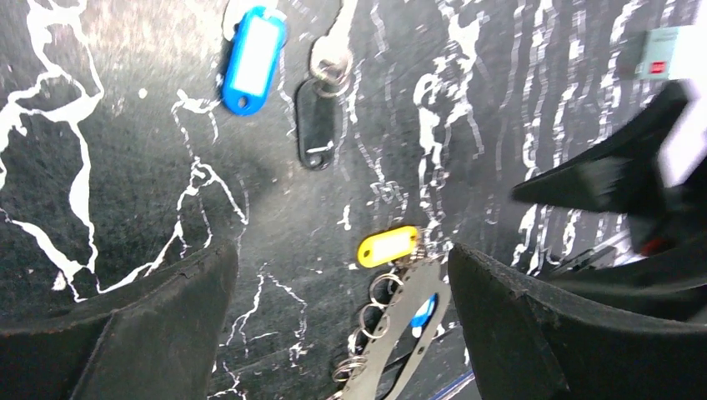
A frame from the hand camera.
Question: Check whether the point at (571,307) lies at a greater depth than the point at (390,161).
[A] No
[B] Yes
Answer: [A]

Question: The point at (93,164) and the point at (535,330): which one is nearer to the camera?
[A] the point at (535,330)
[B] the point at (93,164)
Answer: [A]

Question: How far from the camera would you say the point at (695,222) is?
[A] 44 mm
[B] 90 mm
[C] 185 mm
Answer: [C]

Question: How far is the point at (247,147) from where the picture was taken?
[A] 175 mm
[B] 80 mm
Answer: [A]

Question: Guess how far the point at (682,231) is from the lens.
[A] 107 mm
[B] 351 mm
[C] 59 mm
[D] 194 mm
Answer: [D]

